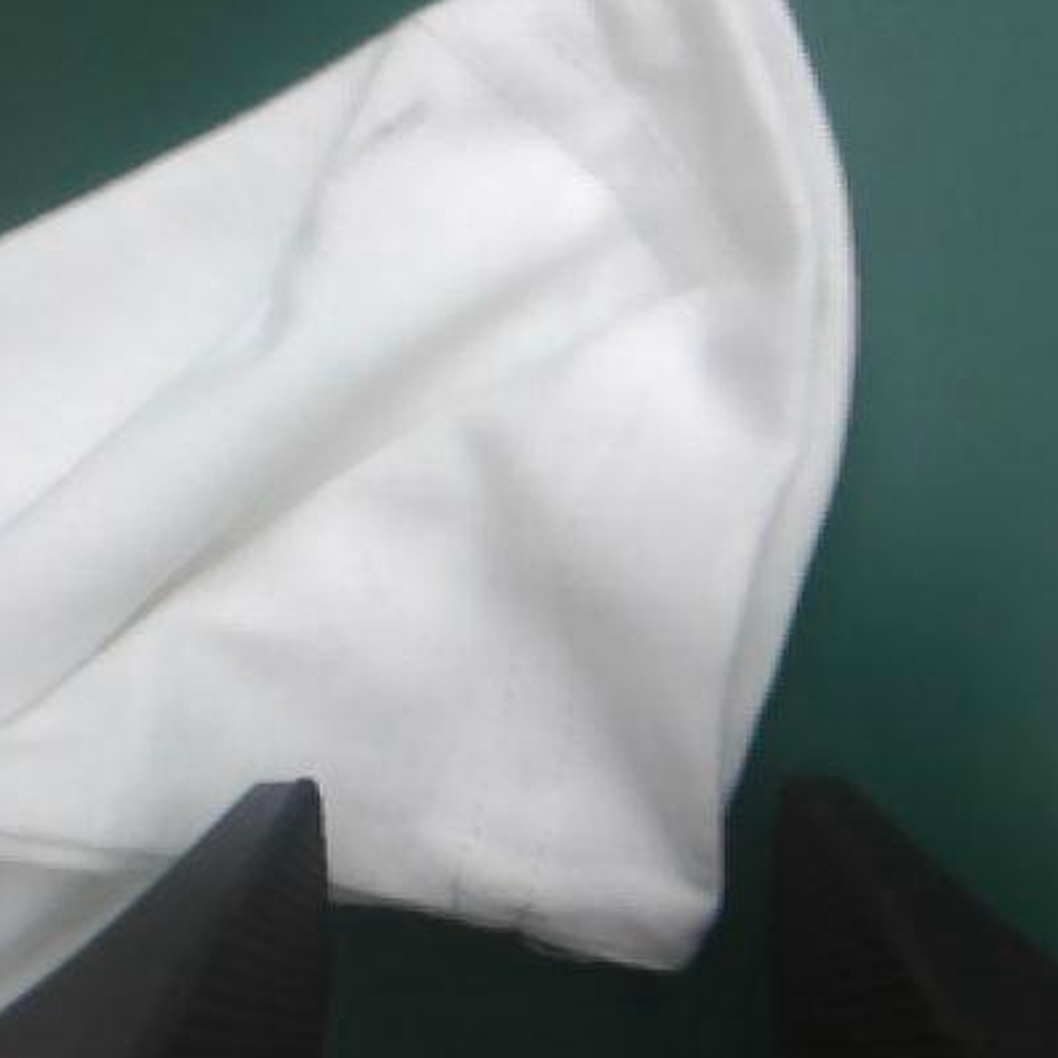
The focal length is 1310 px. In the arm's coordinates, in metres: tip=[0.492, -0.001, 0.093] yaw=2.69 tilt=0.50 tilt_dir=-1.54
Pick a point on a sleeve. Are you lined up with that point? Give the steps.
Sleeve: at (558, 486)
Going straight down, the gripper lands at: (546, 871)
Error right in the picture ~ 0.000 m
Error up in the picture ~ 0.037 m
Picture right, in the arm's axes = (cos(yaw), sin(yaw)) = (cos(2.69), sin(2.69)) = (-0.900, 0.436)
Picture up, in the arm's axes = (-sin(yaw), cos(yaw)) = (-0.436, -0.900)
Move = error right * picture right + error up * picture up = 0.000 * (-0.900, 0.436) + 0.037 * (-0.436, -0.900) = (-0.016, -0.033) m
Goal = tip + move = (0.492, -0.001) + (-0.016, -0.033) = (0.476, -0.034) m
Distance to move = sqrt((-0.016)**2 + (-0.033)**2) = 0.037 m
Lined up (within 0.02 m)? 0.037 >= 0.02, so no
